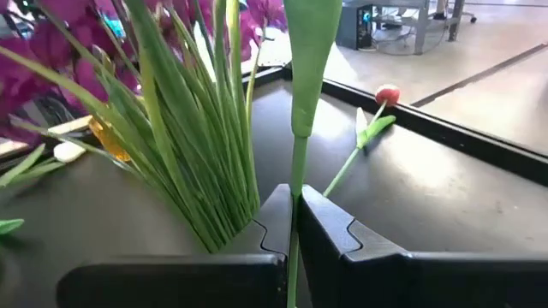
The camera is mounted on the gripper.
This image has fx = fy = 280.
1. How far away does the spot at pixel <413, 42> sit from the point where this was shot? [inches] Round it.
121
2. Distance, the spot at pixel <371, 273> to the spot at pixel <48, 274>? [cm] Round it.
39
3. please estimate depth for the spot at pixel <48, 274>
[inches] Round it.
12
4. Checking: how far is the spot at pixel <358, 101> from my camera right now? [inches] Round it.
20
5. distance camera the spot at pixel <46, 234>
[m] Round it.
0.36
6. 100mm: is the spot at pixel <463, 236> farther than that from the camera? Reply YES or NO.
YES
